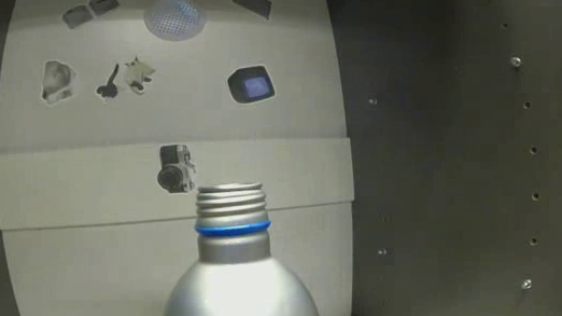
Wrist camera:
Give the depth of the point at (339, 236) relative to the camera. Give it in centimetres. 34.7 cm
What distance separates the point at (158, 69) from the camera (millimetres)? 305 mm
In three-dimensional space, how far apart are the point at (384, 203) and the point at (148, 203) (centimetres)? 21.5 cm
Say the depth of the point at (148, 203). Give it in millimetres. 279 mm
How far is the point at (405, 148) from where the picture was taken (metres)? 0.286 m
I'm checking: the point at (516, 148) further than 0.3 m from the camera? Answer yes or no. no
